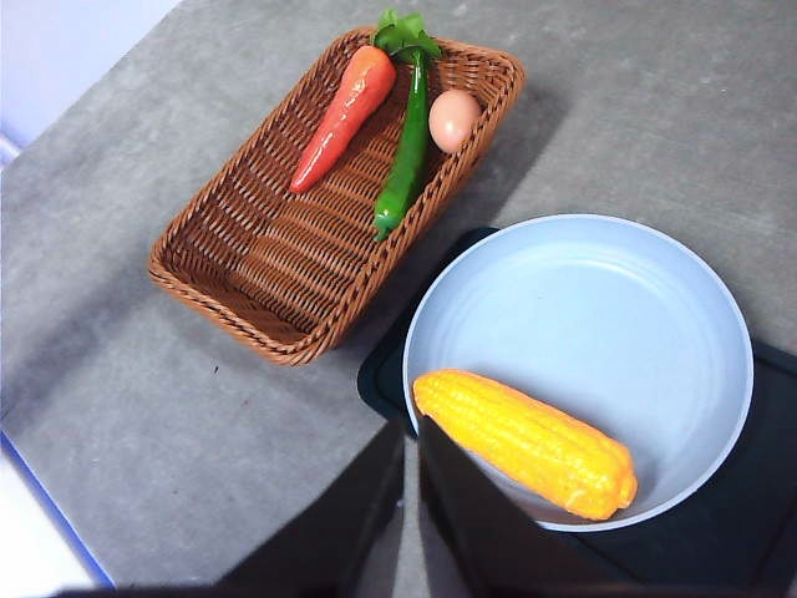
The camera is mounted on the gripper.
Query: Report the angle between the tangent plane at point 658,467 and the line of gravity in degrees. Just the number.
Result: 56
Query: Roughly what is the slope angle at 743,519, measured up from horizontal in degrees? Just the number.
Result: 1
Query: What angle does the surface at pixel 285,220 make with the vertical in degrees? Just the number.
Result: 89
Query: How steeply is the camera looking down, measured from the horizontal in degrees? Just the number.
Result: 54
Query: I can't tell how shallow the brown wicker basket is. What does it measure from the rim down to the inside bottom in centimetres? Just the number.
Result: 5
